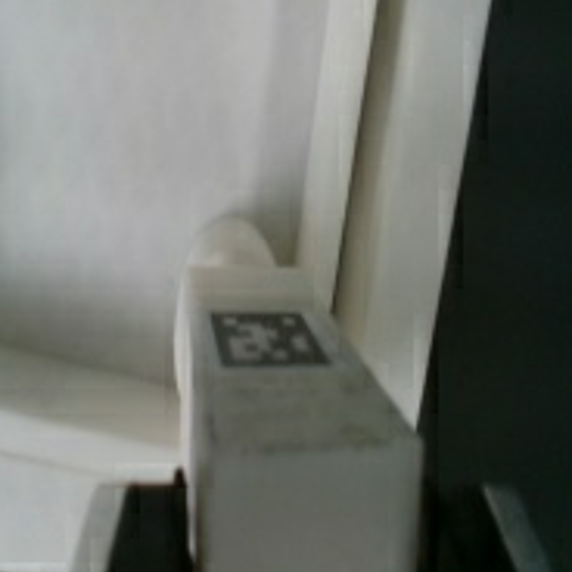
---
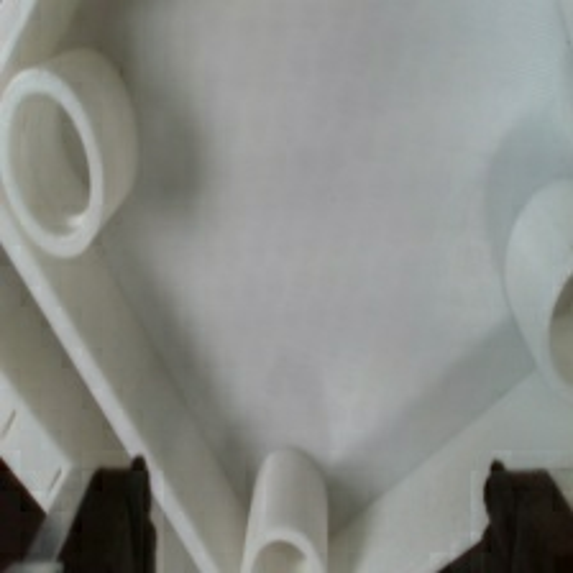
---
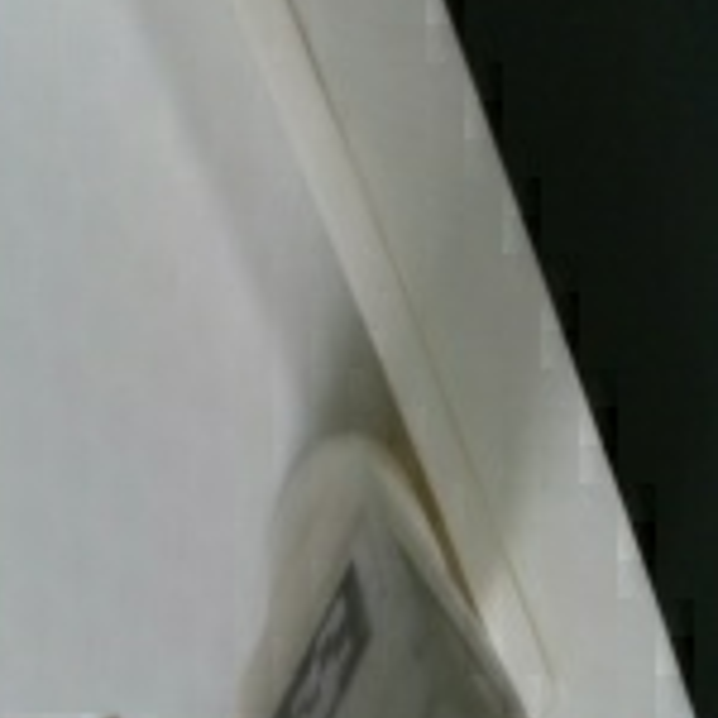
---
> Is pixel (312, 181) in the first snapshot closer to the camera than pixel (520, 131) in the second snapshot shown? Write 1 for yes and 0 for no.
0
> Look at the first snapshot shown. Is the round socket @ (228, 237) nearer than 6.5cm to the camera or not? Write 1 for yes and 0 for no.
0
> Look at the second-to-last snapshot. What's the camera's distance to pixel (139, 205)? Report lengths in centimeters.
14.8
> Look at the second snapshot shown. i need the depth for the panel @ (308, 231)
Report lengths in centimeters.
14.5
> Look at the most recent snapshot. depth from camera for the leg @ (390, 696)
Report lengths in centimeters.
7.2
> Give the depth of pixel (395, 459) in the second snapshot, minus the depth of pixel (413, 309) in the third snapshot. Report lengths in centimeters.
4.1
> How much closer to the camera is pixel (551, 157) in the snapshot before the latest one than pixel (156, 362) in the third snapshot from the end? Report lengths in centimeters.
2.6
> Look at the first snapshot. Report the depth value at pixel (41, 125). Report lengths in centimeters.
13.9
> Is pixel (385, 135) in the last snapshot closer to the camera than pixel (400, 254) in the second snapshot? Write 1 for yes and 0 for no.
1
